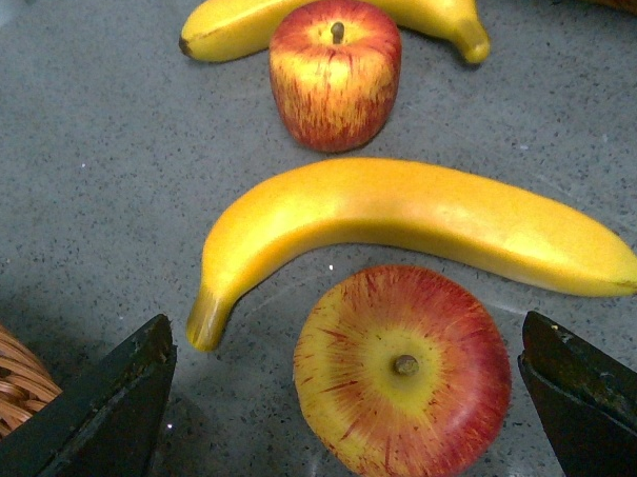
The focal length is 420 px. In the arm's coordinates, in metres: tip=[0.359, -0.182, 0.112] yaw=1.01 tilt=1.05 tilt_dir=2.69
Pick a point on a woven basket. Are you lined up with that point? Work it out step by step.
Woven basket: at (10, 386)
Spot straight below the gripper: (347, 350)
Gap right in the picture ≈ -0.110 m
Gap up in the picture ≈ -0.010 m
Picture right, in the arm's axes = (cos(yaw), sin(yaw)) = (cos(1.01), sin(1.01)) = (0.532, 0.847)
Picture up, in the arm's axes = (-sin(yaw), cos(yaw)) = (-0.847, 0.532)
Move = gap right × picture right + gap up × picture up = -0.110 × (0.532, 0.847) + (-0.010) × (-0.847, 0.532) = (-0.050, -0.098) m
Target = tip + move = (0.359, -0.182) + (-0.050, -0.098) = (0.309, -0.280) m
Length of the move = √((-0.050)² + (-0.098)²) = 0.110 m
Lined up (within 0.02 m)? 0.110 ≥ 0.02, so no
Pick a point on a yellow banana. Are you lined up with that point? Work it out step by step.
Yellow banana: at (232, 26)
Spot straight below the gripper: (347, 350)
Gap right in the picture ≈ -0.066 m
Gap up in the picture ≈ 0.212 m
Picture right, in the arm's axes = (cos(yaw), sin(yaw)) = (cos(1.01), sin(1.01)) = (0.532, 0.847)
Picture up, in the arm's axes = (-sin(yaw), cos(yaw)) = (-0.847, 0.532)
Move = gap right × picture right + gap up × picture up = -0.066 × (0.532, 0.847) + 0.212 × (-0.847, 0.532) = (-0.215, 0.057) m
Target = tip + move = (0.359, -0.182) + (-0.215, 0.057) = (0.144, -0.125) m
Length of the move = √((-0.215)² + 0.057²) = 0.222 m
Lined up (within 0.02 m)? 0.222 ≥ 0.02, so no
